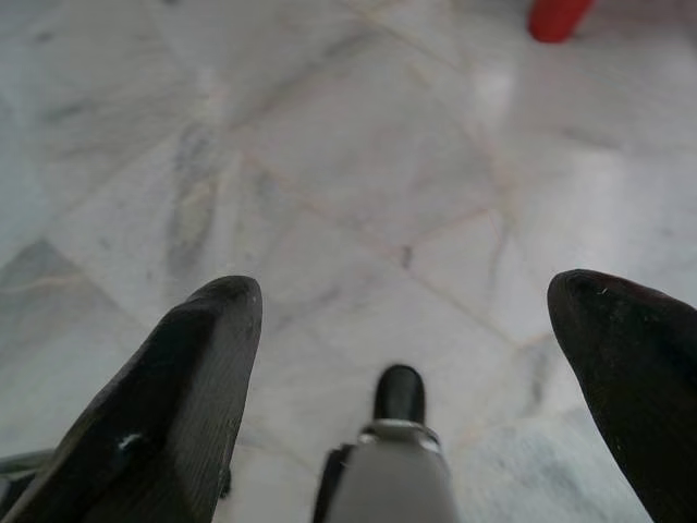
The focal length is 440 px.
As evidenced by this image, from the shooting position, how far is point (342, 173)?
706mm

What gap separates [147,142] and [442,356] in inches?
25.04

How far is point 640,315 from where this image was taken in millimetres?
70

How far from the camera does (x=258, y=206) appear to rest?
717 mm

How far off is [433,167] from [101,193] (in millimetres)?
593

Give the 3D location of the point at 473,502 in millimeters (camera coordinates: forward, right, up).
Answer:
(595, 176, -333)

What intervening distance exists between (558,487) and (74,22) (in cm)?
114.3

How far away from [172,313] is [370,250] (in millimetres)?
598

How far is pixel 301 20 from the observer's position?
0.83 metres

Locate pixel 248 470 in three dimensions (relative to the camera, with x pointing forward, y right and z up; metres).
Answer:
(0.655, -0.142, -0.316)

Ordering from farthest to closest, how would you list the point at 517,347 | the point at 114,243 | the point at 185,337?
the point at 114,243 → the point at 517,347 → the point at 185,337

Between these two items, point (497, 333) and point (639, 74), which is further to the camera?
point (639, 74)

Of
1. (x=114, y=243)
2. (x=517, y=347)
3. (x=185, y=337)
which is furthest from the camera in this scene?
(x=114, y=243)

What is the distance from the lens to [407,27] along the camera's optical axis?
80.1 cm

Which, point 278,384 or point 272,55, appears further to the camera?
point 272,55

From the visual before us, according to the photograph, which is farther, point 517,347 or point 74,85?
point 74,85

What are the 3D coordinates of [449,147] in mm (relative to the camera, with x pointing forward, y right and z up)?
(688, 165, 173)

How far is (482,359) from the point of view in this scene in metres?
0.62

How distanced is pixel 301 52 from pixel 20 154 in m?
0.57

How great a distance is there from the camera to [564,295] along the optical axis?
93 mm

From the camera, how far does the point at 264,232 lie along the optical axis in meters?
0.70

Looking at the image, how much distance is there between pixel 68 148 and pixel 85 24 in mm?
247

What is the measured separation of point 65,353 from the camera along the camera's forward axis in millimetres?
765
